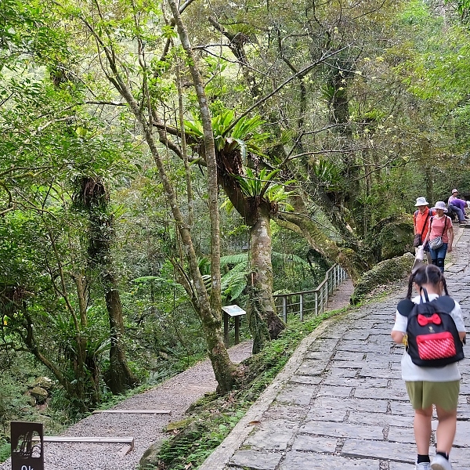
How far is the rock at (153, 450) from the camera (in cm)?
528.5
